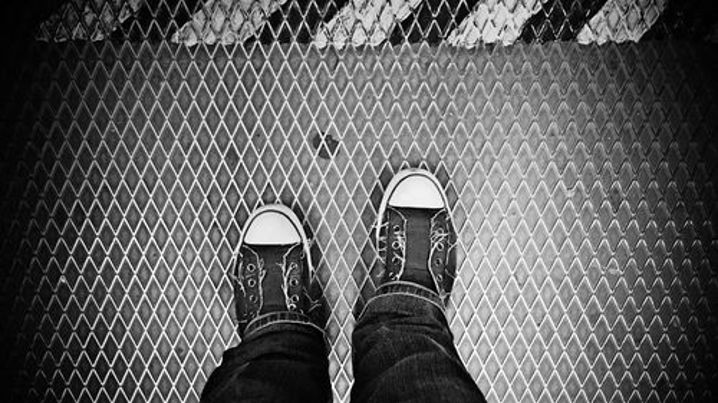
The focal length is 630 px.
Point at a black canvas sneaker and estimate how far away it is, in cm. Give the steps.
Pixel: (417, 234)
Endpoints: (408, 169), (422, 287)
Span in pixels = sqrt((422 - 408)^2 + (287 - 169)^2) = 119 px
Physical span ≈ 14.5 cm
Distance = focal length * physical span / span in pixels = 630 * 14.5 / 119 = 76.8 cm
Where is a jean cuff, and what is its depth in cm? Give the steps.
Pixel: (277, 321)
Endpoints: (244, 329), (318, 326)
Span in pixels = sqrt((318 - 244)^2 + (329 - 326)^2) = 74 px
Physical span ≈ 8.8 cm
Distance = focal length * physical span / span in pixels = 630 * 8.8 / 74 = 74.9 cm
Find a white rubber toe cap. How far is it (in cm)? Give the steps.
Pixel: (272, 227)
Endpoints: (244, 230), (296, 227)
Span in pixels = sqrt((296 - 244)^2 + (230 - 227)^2) = 52 px
Physical span ≈ 6.3 cm
Distance = focal length * physical span / span in pixels = 630 * 6.3 / 52 = 76.3 cm
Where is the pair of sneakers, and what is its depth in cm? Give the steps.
Pixel: (397, 247)
Endpoints: (236, 281), (451, 224)
Span in pixels = sqrt((451 - 236)^2 + (281 - 224)^2) = 222 px
Physical span ≈ 27.3 cm
Distance = focal length * physical span / span in pixels = 630 * 27.3 / 222 = 77.5 cm
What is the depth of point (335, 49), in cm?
76.7
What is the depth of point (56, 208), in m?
0.776
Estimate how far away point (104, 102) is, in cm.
76.9
